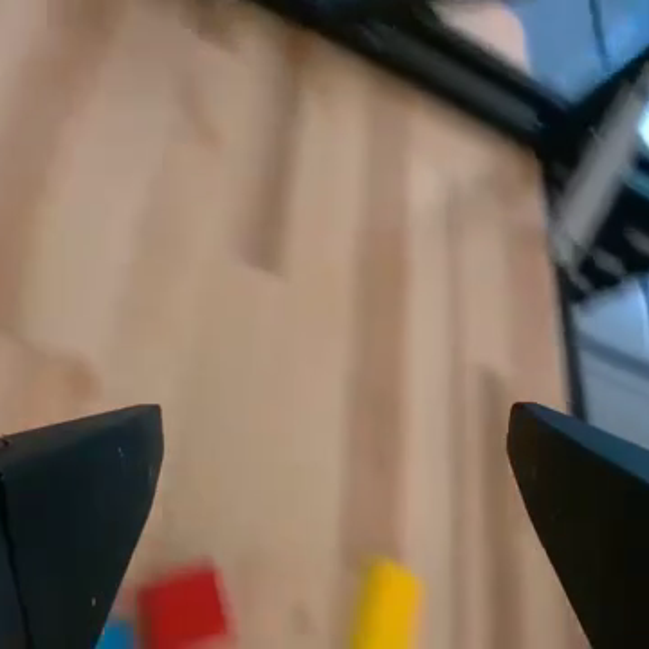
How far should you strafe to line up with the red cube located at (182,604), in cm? 4.9 centimetres to the left
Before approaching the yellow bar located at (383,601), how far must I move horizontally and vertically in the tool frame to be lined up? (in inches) 1.5 inches to the right, 6.4 inches down
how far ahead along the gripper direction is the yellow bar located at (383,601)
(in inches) 4.8 inches
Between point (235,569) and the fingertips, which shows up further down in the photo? point (235,569)
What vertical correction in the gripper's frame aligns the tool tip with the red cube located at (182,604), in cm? 12.1 centimetres down
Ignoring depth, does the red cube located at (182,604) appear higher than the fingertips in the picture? no
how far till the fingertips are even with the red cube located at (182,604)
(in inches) 3.1 inches
